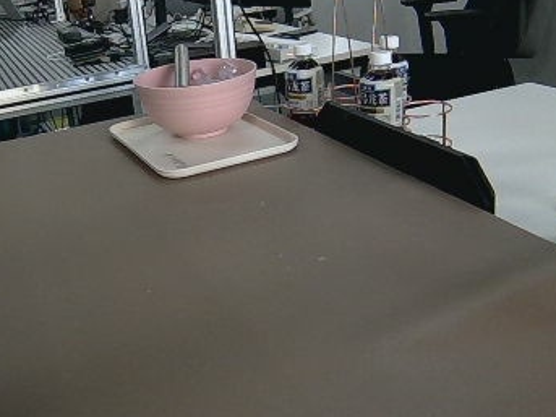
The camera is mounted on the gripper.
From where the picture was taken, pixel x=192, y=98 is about 1.11 m away.
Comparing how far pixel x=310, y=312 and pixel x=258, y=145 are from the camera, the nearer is pixel x=310, y=312.
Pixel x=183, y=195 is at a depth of 0.95 m.
